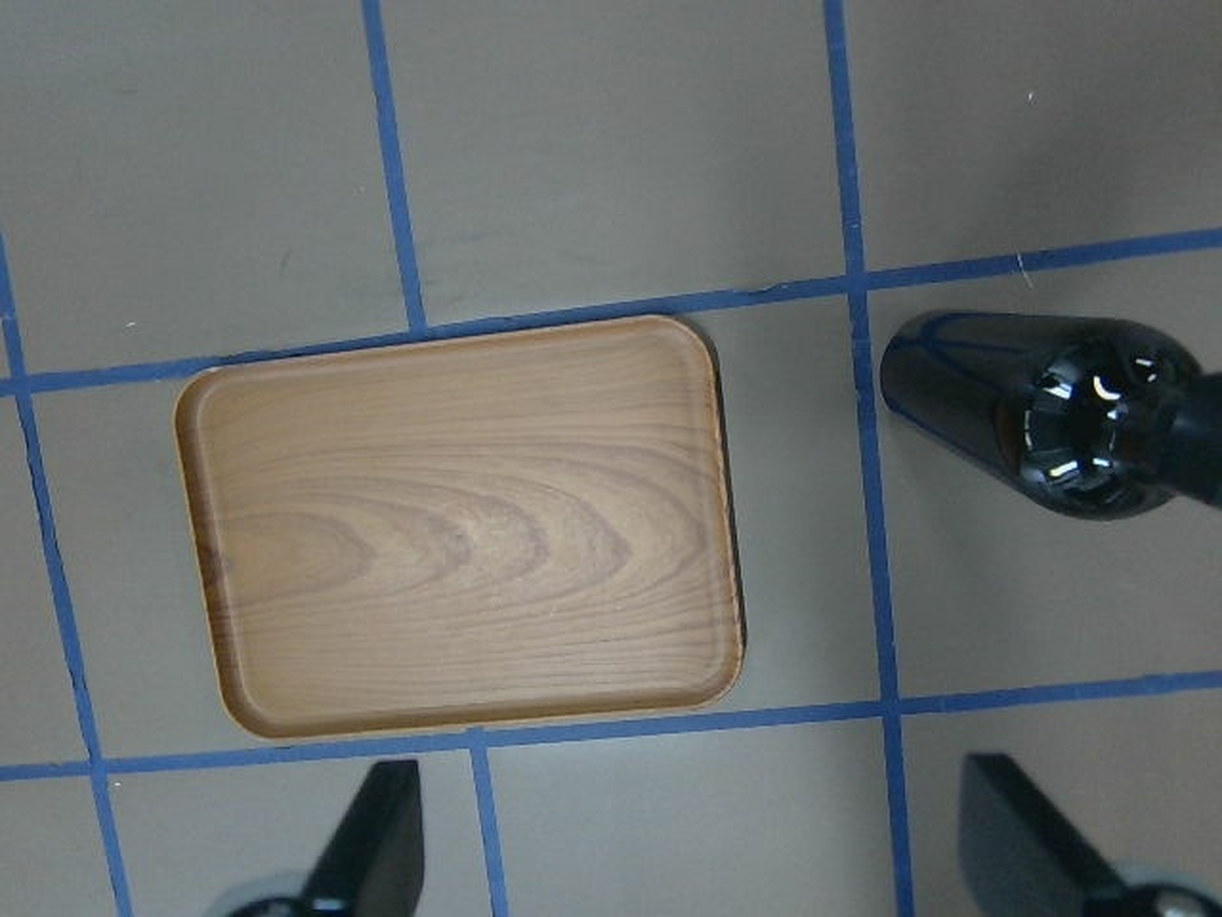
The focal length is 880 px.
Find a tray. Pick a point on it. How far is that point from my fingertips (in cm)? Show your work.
Where the fingertips would meet: pixel (684, 778), depth ≈ 16.0 cm
Tray: pixel (472, 530), depth ≈ 51.0 cm
Forward = object depth - fingertip depth = 51.0 - 16.0 = 35.0 cm
Right of the fingertips ≈ -9.7 cm
Down from the fingertips ≈ -1.6 cm
Distance = √(forward² + right² + down²) = √(35.0² + (-9.7)² + (-1.6)²) = 36.4 cm
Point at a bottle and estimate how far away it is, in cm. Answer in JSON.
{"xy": [1093, 415], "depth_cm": 29.6}
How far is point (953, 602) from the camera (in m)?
0.496
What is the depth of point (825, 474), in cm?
49.2
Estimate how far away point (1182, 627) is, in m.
0.489
